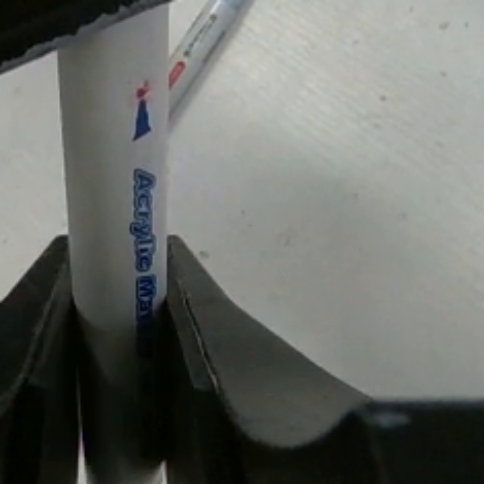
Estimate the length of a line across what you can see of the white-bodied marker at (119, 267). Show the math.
Real span: about 1.2 cm
Edges: (71, 267), (165, 267)
Apparent span = 165 - 71 = 94 px
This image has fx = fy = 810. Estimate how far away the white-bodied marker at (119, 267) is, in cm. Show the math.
Depth = focal length * real span / apparent span = 810 * 1.2 / 94 = 10.3 cm
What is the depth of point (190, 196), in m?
0.287
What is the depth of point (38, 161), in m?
0.314
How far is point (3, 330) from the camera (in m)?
0.096
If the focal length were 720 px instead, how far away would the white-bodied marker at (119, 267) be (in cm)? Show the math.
Depth = focal length * real span / apparent span = 720 * 1.2 / 94 = 9.2 cm
